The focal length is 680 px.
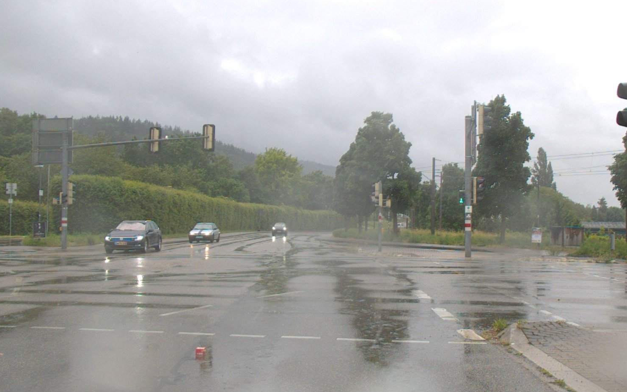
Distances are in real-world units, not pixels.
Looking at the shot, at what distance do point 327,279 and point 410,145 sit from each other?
1450 inches

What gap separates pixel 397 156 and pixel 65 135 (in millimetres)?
24091

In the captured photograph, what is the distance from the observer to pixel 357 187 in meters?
51.8

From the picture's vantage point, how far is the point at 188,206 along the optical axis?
65.9 meters

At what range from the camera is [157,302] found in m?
12.5

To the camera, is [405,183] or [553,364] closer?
[553,364]

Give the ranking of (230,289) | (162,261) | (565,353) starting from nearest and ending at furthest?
1. (565,353)
2. (230,289)
3. (162,261)

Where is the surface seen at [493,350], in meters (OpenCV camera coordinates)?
(2.14, 1.74, 7.99)

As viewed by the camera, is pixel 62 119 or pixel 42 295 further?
pixel 62 119

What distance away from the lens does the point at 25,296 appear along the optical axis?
13.2 m

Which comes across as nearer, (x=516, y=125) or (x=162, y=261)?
(x=162, y=261)

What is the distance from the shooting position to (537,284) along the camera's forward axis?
16.7 m

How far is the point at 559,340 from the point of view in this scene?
838 cm

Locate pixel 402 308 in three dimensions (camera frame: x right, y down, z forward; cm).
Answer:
(157, 189, 1195)

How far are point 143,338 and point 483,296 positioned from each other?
7605 mm

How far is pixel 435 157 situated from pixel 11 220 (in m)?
36.2

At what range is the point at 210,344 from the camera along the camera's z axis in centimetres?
829

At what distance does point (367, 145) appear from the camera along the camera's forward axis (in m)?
51.9

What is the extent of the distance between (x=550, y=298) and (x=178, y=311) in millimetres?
7353

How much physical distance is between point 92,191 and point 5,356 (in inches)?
1643

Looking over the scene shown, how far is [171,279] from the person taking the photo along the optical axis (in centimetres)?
1727

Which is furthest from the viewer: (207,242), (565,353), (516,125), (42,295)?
(207,242)

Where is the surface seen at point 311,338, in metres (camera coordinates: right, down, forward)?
(-0.03, 1.74, 8.77)
